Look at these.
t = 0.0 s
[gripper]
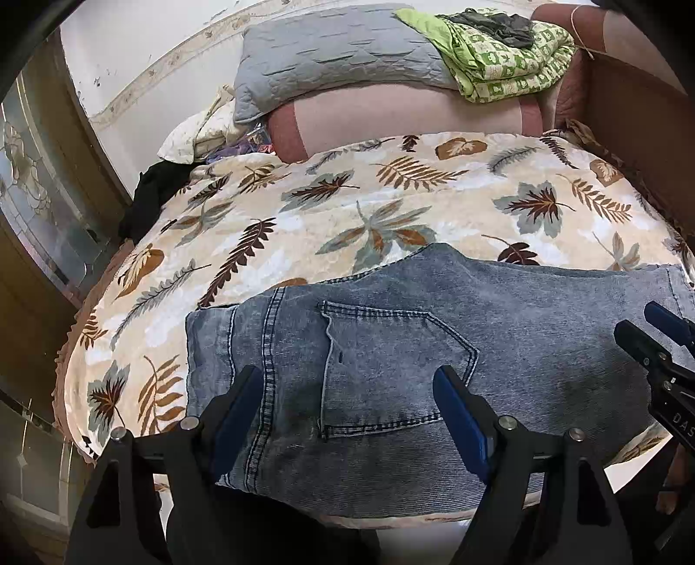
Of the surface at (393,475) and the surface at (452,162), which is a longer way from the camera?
the surface at (452,162)
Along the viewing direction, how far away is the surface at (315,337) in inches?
approximately 8.4 in
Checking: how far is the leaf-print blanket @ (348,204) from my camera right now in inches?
approximately 16.1 in
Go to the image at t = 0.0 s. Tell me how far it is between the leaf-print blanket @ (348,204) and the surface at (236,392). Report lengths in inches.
approximately 14.6 in
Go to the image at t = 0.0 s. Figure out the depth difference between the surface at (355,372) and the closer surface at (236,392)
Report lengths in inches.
approximately 4.3 in
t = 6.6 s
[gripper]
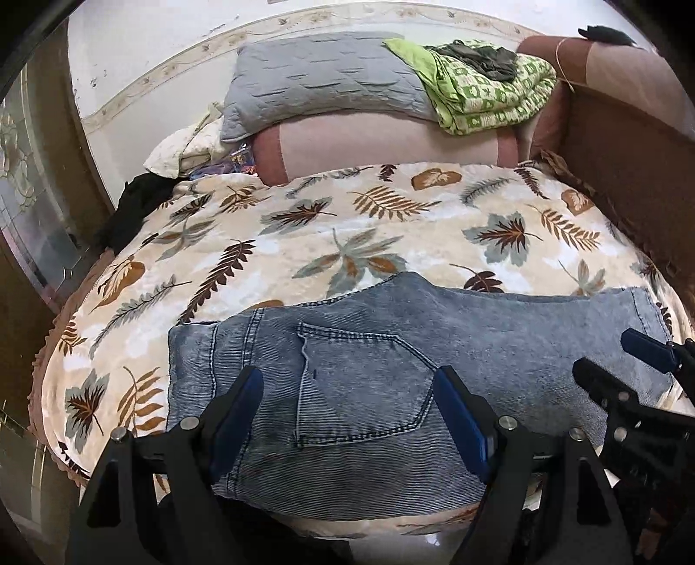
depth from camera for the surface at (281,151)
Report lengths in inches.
approximately 25.2 in
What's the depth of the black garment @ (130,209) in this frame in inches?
approximately 22.4 in
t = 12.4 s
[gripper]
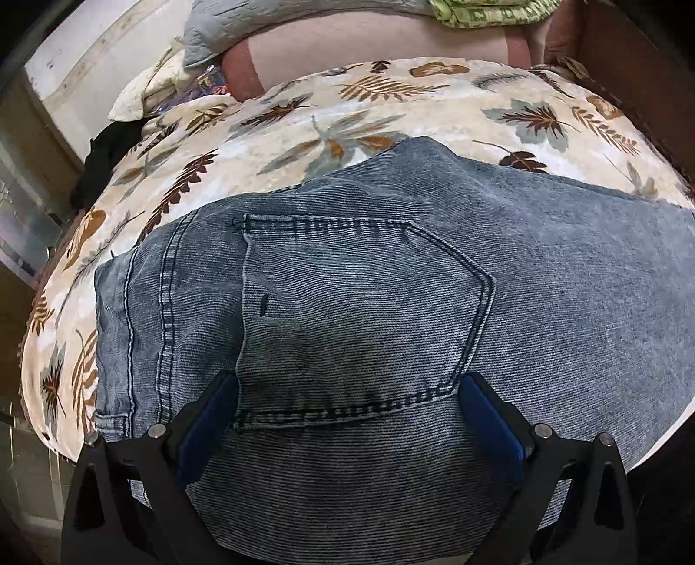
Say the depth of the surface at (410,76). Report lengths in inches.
approximately 13.1 in
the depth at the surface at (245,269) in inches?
approximately 5.0 in
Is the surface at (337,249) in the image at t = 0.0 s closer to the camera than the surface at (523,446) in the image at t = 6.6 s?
nope
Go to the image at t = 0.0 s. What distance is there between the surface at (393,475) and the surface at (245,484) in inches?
approximately 4.0 in
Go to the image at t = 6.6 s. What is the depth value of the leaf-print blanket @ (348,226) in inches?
approximately 17.5 in
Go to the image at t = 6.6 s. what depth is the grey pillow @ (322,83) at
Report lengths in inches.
approximately 20.3 in
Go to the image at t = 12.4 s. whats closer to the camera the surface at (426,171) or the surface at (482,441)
the surface at (482,441)
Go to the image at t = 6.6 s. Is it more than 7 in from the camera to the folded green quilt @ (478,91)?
yep
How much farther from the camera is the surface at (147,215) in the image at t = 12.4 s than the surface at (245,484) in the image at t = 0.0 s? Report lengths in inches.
4.4 in
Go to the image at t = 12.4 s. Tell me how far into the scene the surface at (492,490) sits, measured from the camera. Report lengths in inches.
approximately 2.8 in
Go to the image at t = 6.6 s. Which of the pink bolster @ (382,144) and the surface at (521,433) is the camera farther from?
the pink bolster @ (382,144)
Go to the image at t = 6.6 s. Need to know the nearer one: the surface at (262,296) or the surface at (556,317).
the surface at (556,317)
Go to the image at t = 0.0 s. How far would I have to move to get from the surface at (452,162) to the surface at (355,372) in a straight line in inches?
approximately 18.0 in
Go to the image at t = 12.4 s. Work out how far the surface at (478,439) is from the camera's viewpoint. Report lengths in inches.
approximately 3.1 in
